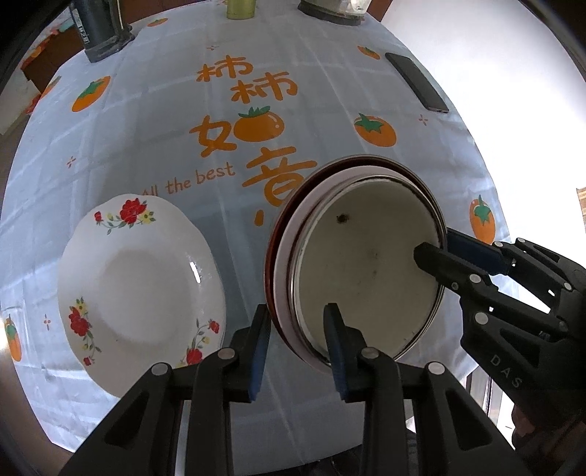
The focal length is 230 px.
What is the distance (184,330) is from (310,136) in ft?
0.760

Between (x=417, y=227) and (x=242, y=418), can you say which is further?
(x=242, y=418)

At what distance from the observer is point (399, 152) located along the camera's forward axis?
24.9 cm

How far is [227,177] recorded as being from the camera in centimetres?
20.6

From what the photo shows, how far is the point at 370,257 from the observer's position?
5.67 inches

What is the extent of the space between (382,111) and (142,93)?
1.131ft

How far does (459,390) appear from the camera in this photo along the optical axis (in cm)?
4.9

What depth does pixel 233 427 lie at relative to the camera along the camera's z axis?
17.1 cm

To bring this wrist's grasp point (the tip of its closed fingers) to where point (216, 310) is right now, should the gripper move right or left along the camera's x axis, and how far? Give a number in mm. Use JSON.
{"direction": "left", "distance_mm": 56}

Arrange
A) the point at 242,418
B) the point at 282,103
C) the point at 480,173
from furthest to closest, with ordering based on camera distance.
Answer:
1. the point at 480,173
2. the point at 282,103
3. the point at 242,418

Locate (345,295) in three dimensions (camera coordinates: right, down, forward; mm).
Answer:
(33, 28, 144)

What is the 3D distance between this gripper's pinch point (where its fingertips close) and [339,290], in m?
0.032

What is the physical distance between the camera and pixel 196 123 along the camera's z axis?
208 millimetres

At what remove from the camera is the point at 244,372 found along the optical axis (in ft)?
0.231

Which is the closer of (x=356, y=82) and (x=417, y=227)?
(x=417, y=227)

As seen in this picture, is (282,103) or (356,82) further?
(356,82)

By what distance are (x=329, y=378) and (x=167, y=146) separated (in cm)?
29.7

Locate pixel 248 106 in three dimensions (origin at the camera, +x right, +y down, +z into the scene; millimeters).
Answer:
(-55, -172, 222)

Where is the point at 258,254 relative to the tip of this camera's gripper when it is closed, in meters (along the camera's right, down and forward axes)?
(-0.033, -0.033, 0.070)

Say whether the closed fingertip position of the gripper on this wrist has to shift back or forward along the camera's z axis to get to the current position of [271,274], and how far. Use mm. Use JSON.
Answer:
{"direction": "back", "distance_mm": 35}

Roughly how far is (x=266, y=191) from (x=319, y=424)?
0.812 feet

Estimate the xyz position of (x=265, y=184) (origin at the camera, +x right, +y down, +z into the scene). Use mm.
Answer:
(-29, -66, 211)

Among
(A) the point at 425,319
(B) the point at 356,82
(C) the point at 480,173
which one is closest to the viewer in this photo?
(A) the point at 425,319

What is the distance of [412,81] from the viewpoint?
283 mm

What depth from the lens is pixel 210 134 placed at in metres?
0.209

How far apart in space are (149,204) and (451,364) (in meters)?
0.385
